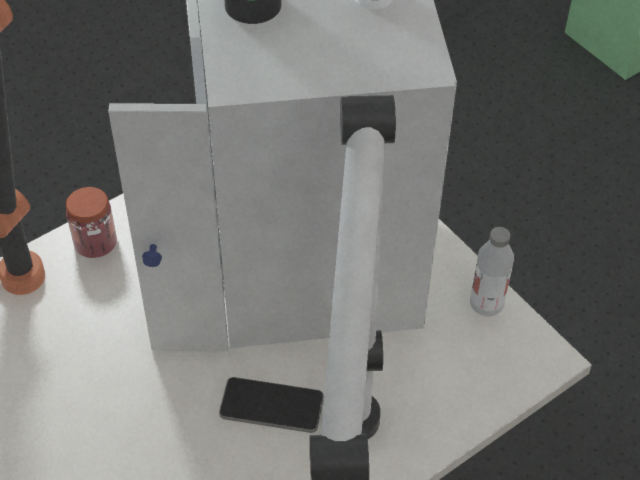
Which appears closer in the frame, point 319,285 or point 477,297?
point 319,285

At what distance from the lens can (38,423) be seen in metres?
1.841

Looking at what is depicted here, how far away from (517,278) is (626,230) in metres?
0.320

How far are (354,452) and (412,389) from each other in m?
0.609

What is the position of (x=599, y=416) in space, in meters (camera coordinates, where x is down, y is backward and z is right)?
(0.386, -2.668, 0.611)

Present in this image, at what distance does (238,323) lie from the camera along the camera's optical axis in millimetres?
1878

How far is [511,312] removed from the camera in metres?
1.976

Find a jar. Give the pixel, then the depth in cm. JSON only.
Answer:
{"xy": [91, 222], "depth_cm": 196.5}

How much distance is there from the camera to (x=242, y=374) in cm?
189.8

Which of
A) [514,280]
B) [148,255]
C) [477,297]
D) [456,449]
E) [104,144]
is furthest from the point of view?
[104,144]

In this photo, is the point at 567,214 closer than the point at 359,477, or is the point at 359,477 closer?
the point at 359,477

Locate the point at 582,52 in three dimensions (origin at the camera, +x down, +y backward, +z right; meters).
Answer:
(-0.521, -3.392, 0.730)

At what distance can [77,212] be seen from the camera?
77.20 inches

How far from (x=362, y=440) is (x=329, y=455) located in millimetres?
40

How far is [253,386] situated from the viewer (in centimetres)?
187.5

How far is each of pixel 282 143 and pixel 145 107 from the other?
18.5cm

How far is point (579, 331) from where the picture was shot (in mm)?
2808

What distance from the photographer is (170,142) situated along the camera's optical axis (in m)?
1.546
